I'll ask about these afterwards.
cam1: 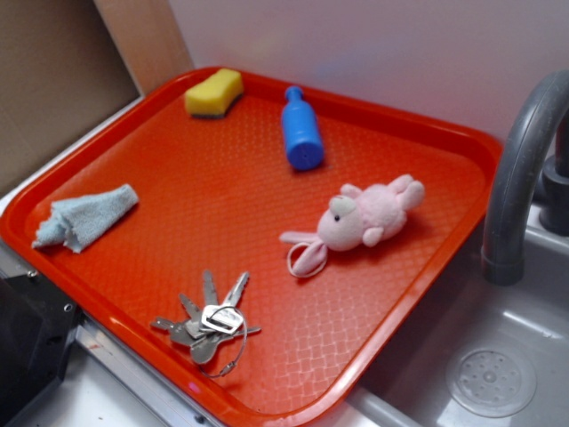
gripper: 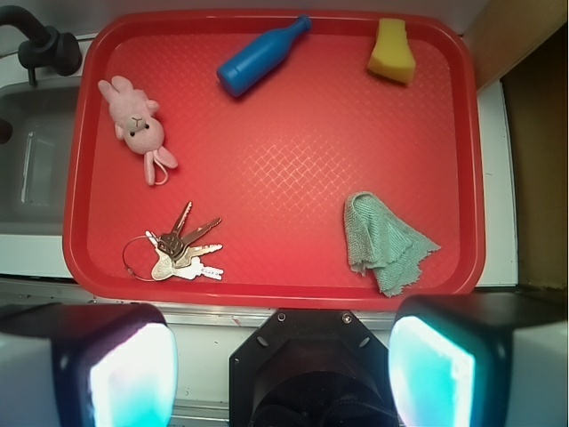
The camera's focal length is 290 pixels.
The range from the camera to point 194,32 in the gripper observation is 312 millimetres.
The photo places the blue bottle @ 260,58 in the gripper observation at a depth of 289 millimetres.
